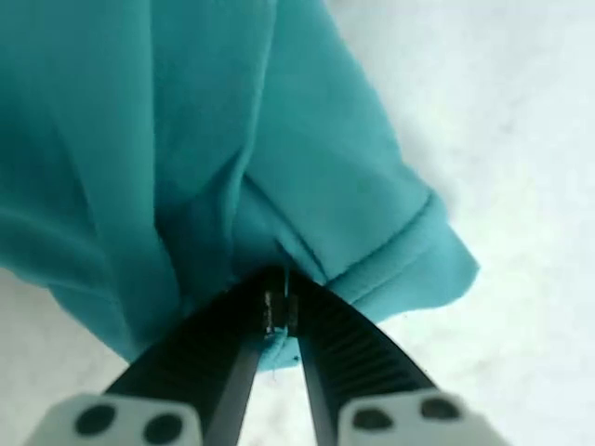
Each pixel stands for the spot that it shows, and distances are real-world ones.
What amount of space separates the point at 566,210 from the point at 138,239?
0.125 metres

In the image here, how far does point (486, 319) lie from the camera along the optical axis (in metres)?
0.138

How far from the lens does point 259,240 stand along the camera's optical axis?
0.124m

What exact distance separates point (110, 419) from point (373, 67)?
97mm

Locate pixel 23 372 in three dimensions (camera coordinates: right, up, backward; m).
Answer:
(-0.097, -0.051, -0.143)

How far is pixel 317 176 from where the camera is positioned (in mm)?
117

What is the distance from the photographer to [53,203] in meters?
0.117

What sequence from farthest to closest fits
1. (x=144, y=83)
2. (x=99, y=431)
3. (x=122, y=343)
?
(x=122, y=343), (x=144, y=83), (x=99, y=431)

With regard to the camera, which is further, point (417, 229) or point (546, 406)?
point (546, 406)

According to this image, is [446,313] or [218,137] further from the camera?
[446,313]

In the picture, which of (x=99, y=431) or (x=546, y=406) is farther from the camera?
(x=546, y=406)

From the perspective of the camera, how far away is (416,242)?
12.2 cm

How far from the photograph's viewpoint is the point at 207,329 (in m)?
0.103

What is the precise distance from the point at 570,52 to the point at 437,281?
71mm

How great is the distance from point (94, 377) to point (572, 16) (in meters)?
0.179

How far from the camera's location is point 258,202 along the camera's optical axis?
0.394 feet

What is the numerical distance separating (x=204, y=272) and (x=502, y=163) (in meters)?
0.092

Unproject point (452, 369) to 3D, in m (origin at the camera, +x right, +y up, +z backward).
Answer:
(0.050, -0.050, -0.145)

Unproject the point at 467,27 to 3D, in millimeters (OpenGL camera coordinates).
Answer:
(40, 49, -105)

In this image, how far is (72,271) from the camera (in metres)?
0.124

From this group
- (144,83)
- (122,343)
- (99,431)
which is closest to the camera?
(99,431)

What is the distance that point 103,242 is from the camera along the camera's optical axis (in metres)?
0.120

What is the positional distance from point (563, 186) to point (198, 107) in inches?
4.12
